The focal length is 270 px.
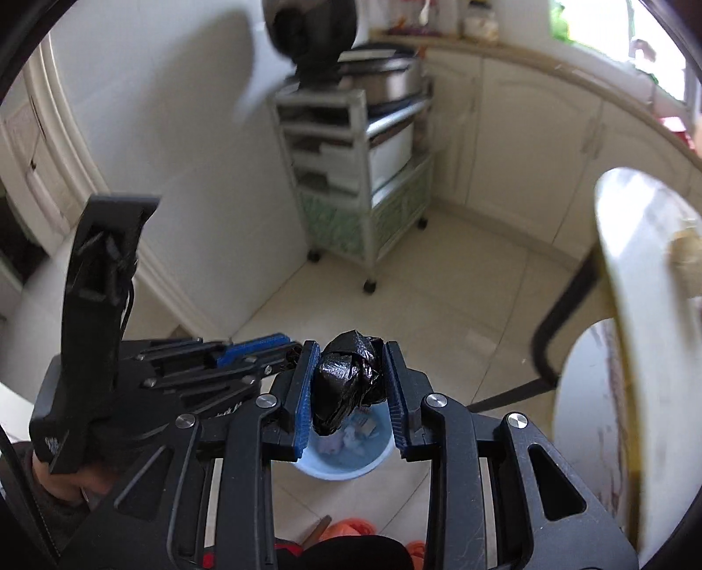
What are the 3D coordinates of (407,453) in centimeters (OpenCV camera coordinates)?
(1.7, 5.0, 6.8)

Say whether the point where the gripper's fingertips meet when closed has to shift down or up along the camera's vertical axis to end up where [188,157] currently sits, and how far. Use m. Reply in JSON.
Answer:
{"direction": "up", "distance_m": 0.354}

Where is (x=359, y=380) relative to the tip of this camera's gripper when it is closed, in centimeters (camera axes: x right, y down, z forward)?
(0.3, 0.4, -2.0)

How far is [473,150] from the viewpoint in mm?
880

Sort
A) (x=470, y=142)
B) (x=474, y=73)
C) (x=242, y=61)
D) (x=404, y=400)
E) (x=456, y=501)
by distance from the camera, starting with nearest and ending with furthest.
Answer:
(x=456, y=501), (x=404, y=400), (x=242, y=61), (x=474, y=73), (x=470, y=142)

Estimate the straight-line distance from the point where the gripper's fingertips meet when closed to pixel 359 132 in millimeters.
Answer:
581

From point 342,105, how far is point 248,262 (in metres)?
0.598

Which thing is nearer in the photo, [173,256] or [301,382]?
[301,382]

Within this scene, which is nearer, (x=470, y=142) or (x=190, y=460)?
(x=190, y=460)

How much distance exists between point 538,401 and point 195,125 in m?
1.266

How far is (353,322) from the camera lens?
95.1cm

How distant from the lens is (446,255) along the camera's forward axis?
1.072 metres

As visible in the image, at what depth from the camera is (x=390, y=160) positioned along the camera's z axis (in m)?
0.769

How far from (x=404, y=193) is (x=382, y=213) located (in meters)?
0.143

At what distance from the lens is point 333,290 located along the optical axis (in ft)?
3.437

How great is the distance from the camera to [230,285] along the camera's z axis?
34.19 inches

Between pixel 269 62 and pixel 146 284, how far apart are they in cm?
70.4

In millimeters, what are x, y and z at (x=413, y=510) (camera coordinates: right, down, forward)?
(174, 615, 531)

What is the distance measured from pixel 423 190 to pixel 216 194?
776 mm

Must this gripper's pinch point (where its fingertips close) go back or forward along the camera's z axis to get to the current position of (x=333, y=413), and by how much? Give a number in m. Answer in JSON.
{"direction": "back", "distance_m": 0.030}

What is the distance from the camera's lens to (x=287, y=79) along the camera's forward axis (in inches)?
22.29

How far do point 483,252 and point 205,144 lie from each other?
108.6cm

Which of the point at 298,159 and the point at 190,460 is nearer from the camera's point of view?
the point at 190,460

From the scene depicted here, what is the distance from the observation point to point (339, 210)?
0.843 meters

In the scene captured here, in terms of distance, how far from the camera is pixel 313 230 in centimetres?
103.1

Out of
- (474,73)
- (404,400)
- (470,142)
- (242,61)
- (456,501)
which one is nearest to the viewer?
(456,501)

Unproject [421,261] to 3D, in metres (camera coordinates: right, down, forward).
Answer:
(0.295, -0.090, 1.072)
